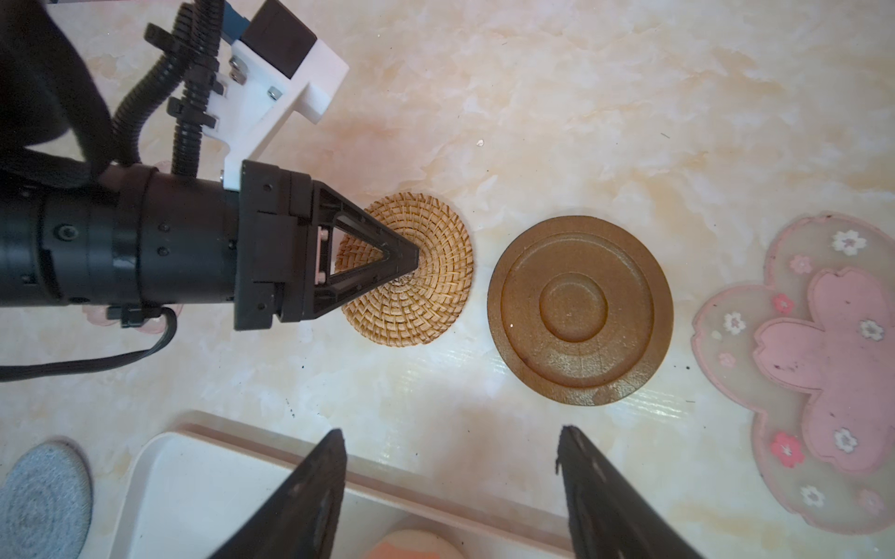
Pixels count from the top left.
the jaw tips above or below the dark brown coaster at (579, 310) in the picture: below
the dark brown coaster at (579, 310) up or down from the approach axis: down
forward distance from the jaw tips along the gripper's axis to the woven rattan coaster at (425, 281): 13.4 cm
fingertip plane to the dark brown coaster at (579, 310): 10.5 cm
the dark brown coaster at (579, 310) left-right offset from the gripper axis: right: 8.1 cm
